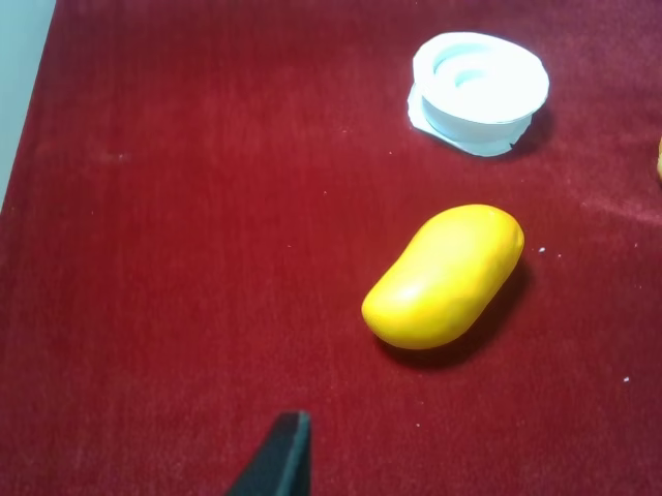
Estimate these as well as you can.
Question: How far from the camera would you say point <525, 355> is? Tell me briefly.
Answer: 13.3 in, roughly.

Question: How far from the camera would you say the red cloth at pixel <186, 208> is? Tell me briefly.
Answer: 14.8 in, roughly.

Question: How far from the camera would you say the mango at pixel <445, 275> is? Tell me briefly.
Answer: 12.5 in, roughly.

